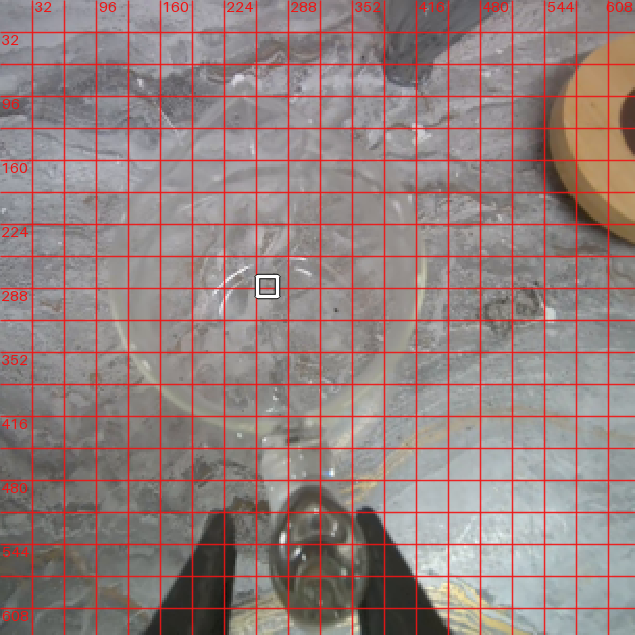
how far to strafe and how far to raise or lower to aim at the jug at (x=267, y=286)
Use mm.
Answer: left by 12, then up by 17
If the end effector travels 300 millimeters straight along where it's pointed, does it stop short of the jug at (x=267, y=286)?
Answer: No
